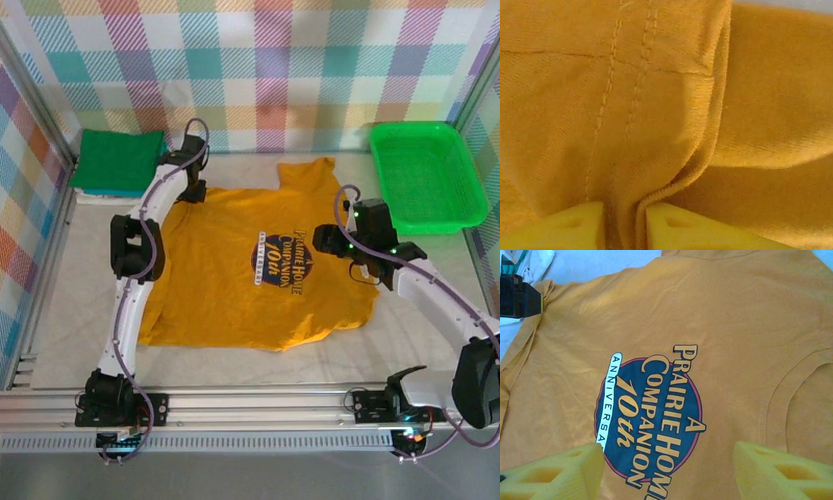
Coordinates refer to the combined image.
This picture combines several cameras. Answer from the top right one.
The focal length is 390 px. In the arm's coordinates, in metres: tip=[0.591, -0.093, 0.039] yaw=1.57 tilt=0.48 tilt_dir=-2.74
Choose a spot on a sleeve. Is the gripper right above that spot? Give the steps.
Sleeve: pixel (607, 84)
Where the gripper would land: (624, 222)
Error right in the image ≈ -0.001 m
Error up in the image ≈ 0.034 m
Image right, in the arm's axes = (cos(yaw), sin(yaw)) = (cos(1.57), sin(1.57)) = (0.001, 1.000)
Image up, in the arm's axes = (-sin(yaw), cos(yaw)) = (-1.000, 0.001)
Move = error right * image right + error up * image up = -0.001 * (0.001, 1.000) + 0.034 * (-1.000, 0.001) = (-0.034, -0.001) m
Goal = tip + move = (0.591, -0.093) + (-0.034, -0.001) = (0.557, -0.094) m
Length of the move = sqrt((-0.034)^2 + (-0.001)^2) = 0.034 m
Lined up (within 0.02 m)? 0.034 >= 0.02, so no
